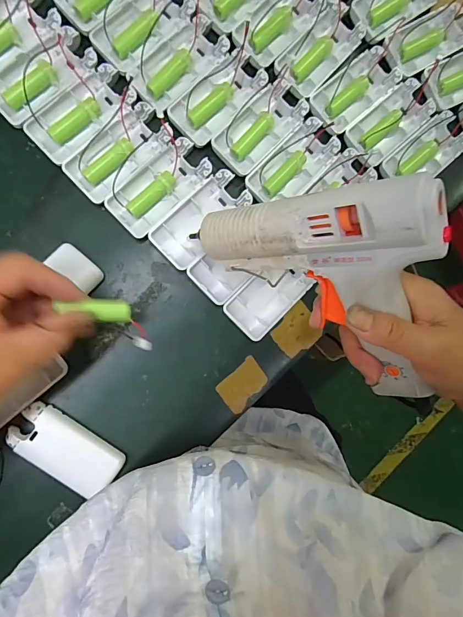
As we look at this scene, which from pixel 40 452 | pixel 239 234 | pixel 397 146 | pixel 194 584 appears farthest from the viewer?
pixel 397 146

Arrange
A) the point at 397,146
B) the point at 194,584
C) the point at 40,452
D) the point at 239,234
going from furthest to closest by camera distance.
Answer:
the point at 397,146 > the point at 40,452 > the point at 239,234 > the point at 194,584

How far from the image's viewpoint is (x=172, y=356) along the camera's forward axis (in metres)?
0.337

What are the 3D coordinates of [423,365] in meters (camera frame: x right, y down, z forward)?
(0.121, 0.036, 0.235)

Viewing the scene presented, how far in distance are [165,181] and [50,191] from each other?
10.1 centimetres

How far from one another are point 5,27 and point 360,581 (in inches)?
18.92

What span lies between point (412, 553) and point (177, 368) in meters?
0.217

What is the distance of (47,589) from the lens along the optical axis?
204mm

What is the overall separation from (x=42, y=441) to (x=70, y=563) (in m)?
0.119

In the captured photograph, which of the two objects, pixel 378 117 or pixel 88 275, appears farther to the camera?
pixel 378 117

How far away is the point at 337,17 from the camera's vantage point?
1.146 feet

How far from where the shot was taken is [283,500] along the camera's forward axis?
240mm

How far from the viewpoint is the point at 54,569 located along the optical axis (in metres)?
0.211

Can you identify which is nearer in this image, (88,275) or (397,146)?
(88,275)

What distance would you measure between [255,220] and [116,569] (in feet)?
0.720

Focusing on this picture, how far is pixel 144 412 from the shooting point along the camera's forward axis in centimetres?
33.3

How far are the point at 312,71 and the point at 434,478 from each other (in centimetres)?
113.5

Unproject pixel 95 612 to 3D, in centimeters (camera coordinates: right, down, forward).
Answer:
(-6.2, 13.8, 17.0)

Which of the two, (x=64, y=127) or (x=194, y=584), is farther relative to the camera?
(x=64, y=127)

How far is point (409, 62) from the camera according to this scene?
36.0 centimetres

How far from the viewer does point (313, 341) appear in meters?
0.352

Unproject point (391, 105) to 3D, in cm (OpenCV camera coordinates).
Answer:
(15.5, -19.7, 36.3)

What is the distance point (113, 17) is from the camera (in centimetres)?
32.6
